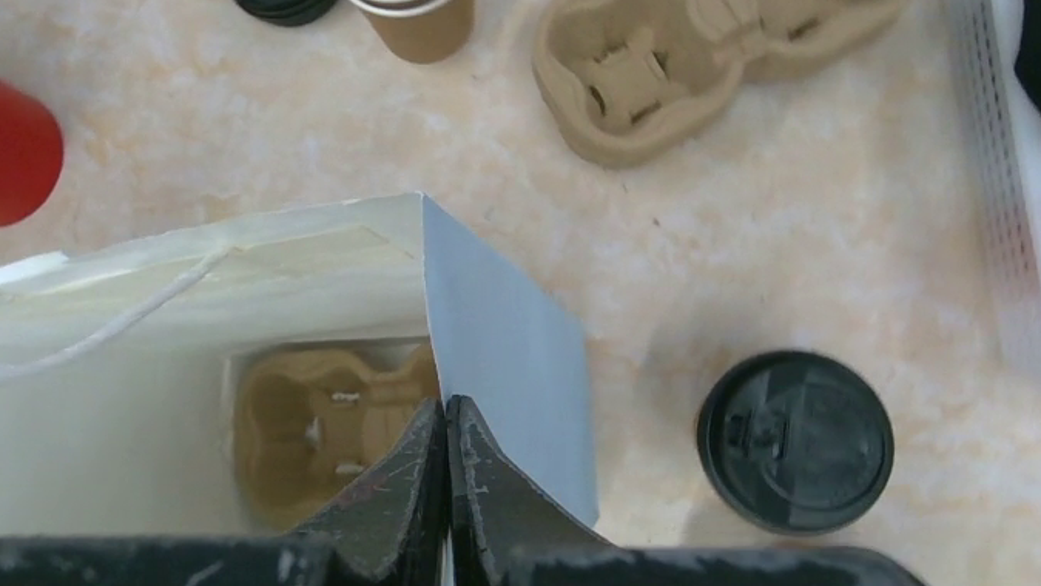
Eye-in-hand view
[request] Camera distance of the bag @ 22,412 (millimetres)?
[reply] 274 millimetres
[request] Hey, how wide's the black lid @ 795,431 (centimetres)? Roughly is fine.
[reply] 9 centimetres
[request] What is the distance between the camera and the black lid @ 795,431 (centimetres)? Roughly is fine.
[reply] 32 centimetres
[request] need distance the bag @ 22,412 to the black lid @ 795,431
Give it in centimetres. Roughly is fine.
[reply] 34 centimetres
